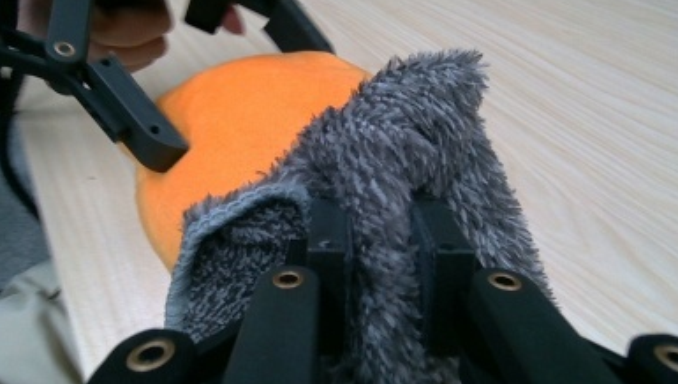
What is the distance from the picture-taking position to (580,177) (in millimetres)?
233

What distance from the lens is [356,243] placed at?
0.084m

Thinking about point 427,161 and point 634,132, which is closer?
point 427,161

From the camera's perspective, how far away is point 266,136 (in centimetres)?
14.2

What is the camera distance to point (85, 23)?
0.133 m

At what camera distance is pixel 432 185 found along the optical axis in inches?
3.75

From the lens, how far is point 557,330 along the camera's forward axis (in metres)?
0.056

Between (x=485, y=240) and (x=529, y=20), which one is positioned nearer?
(x=485, y=240)

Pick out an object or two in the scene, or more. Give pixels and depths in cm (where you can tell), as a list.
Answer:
- ball (243,111)
- fluffy grey cloth (404,129): 9.1 cm

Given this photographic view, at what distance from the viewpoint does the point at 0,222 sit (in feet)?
3.576

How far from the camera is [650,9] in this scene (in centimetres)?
36.0

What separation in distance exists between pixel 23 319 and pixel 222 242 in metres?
0.288

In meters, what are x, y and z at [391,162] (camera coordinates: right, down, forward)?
(0.012, -0.007, 0.090)

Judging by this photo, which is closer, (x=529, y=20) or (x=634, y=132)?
(x=634, y=132)

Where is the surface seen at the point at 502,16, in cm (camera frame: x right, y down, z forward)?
(15.5, -16.5, 36.0)

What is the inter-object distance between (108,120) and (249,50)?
0.226 metres

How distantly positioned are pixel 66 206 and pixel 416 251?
234mm
